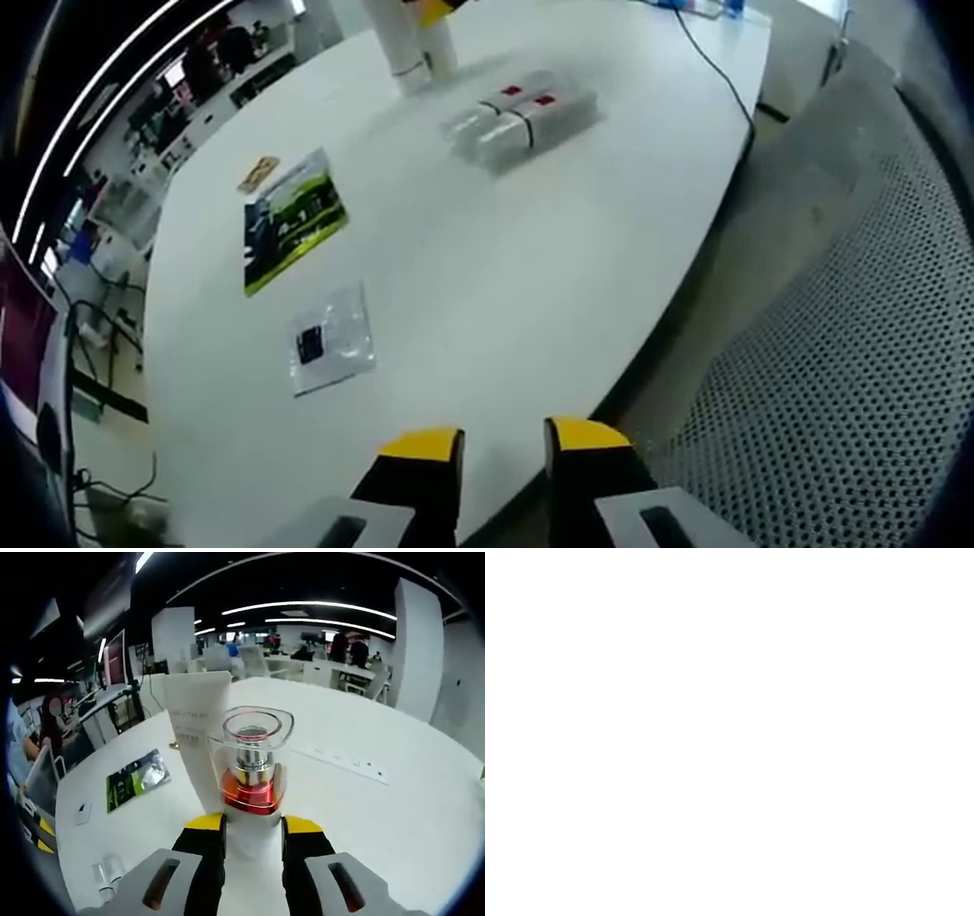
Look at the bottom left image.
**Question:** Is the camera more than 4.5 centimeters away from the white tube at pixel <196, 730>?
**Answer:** Yes.

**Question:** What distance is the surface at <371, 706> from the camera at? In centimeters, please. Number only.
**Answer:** 56.5

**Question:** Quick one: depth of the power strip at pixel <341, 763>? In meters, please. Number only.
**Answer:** 0.283

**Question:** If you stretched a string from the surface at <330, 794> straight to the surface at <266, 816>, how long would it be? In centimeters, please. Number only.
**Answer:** 18.3

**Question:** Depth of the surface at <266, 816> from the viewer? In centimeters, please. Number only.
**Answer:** 9.0

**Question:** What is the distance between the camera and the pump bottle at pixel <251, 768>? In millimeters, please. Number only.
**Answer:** 79

